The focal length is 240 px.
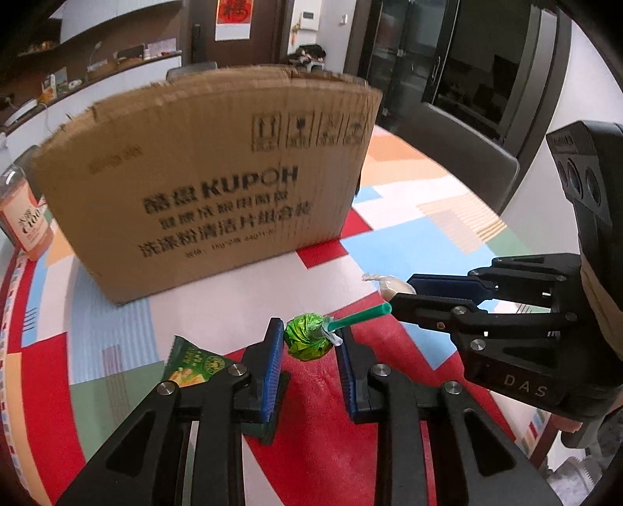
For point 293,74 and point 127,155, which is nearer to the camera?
point 127,155

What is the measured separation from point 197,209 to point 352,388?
132 mm

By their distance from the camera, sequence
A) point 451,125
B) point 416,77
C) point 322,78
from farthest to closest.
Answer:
point 416,77 > point 451,125 > point 322,78

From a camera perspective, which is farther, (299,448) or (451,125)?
(451,125)

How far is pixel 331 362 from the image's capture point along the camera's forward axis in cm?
16.5

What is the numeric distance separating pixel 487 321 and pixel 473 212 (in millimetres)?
347

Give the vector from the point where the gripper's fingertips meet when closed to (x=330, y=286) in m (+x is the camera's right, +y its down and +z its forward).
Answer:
(0.019, -0.016, 0.077)

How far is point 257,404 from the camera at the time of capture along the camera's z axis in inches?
2.65

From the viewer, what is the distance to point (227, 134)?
11.0 cm

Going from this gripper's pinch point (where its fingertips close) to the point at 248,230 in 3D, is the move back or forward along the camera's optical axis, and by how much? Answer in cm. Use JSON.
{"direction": "forward", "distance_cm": 4.4}

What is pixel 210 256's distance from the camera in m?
0.17

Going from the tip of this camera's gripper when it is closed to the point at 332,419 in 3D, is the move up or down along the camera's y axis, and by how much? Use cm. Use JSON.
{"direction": "down", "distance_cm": 7.0}

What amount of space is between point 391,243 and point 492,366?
198mm

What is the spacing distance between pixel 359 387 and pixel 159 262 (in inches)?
6.14

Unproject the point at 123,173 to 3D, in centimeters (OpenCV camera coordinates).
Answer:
(-9.9, -4.9, 9.3)

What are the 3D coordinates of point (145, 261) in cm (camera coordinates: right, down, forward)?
(-11.8, -0.2, 14.5)

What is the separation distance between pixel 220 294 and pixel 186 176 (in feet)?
0.34

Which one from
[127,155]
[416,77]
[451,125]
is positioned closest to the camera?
[127,155]

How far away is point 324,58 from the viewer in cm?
156.1

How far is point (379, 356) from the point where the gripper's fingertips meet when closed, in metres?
0.08

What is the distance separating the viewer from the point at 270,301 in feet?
0.63

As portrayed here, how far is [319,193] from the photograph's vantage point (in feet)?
0.59

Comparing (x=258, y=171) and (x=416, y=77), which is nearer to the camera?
(x=258, y=171)

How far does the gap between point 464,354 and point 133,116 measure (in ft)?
0.60

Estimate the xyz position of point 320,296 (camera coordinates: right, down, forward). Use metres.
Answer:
(0.010, 0.026, 0.200)

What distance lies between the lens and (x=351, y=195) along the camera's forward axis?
0.649ft

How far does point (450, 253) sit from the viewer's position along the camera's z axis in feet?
0.85
